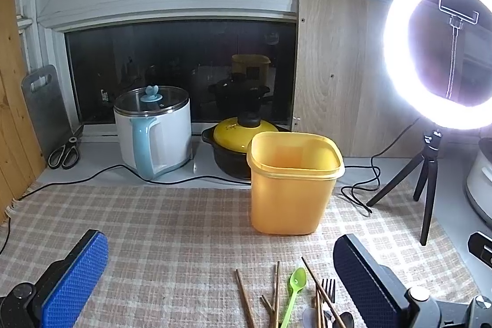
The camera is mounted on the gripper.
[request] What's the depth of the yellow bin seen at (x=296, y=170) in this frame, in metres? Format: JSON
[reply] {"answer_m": 0.358}
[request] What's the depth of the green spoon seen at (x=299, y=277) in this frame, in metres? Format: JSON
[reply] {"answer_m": 0.357}
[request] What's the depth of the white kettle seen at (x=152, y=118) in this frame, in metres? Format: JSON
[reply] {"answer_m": 0.505}
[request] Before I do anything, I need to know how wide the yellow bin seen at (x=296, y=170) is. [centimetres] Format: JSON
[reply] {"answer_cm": 12.3}
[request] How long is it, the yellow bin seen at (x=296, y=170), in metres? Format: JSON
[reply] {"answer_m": 0.172}
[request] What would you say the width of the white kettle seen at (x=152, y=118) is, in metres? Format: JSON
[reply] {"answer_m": 0.157}
